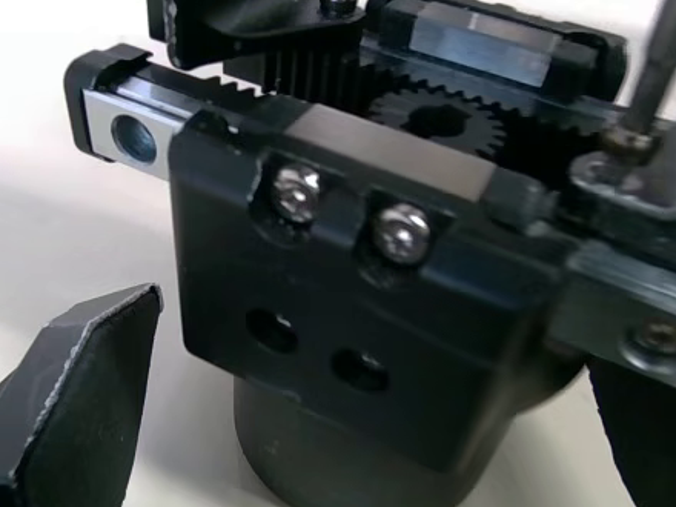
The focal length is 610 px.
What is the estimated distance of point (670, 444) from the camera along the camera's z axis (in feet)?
0.248

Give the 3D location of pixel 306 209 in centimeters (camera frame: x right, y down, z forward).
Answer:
(-0.3, -0.4, 5.6)

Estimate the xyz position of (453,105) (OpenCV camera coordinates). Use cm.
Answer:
(1.4, -1.8, 7.6)

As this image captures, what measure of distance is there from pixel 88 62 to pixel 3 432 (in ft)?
0.140

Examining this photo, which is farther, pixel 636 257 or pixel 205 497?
pixel 205 497

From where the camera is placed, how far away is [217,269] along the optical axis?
0.201ft

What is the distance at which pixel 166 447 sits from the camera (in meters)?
0.104

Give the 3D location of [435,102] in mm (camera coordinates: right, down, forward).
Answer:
(12, -19, 76)

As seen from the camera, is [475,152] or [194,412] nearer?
[475,152]

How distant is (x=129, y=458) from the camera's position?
84 millimetres

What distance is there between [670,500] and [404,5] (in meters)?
0.073

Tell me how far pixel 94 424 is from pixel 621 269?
0.198 ft

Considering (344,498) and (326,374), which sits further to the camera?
(344,498)

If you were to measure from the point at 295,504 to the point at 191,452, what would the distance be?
0.021m

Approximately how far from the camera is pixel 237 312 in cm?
6.3

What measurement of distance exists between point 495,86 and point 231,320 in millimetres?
46

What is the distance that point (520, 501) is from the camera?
0.104 m

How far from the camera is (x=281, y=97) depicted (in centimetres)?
6.4

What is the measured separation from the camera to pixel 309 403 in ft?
0.218

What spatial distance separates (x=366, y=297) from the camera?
5.5cm
